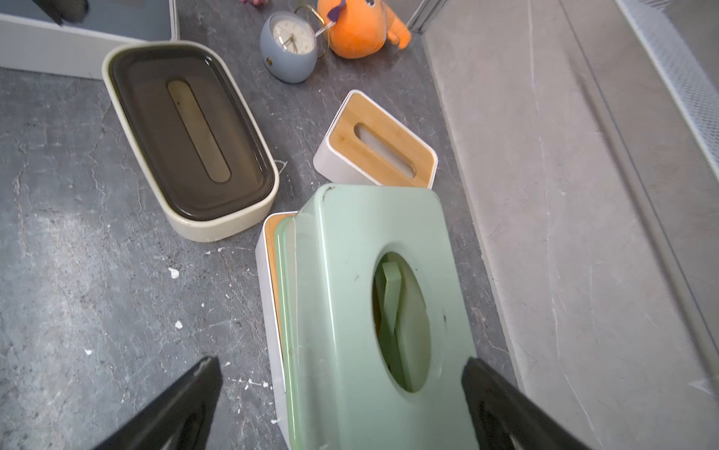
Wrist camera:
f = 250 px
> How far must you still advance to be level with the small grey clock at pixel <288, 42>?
Around 38.1 cm to go.
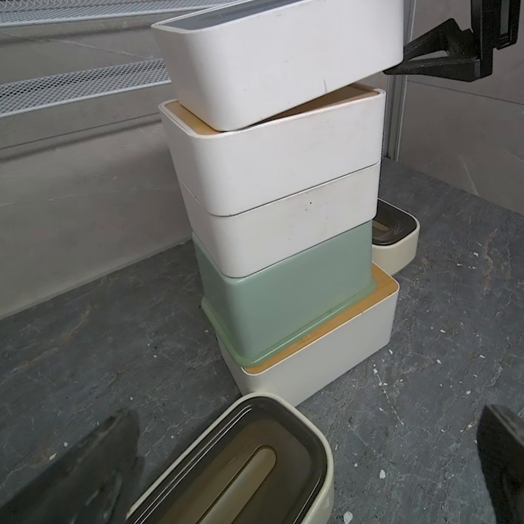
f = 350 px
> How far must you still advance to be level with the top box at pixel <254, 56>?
Around 18.4 cm to go.
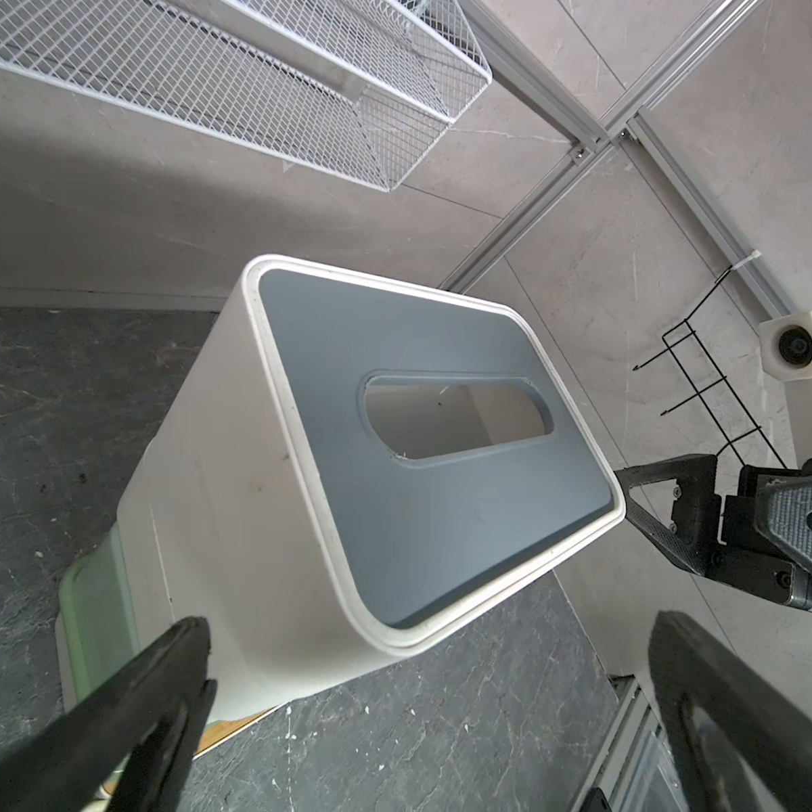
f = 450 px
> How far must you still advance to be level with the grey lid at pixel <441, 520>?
Around 4.6 cm to go.
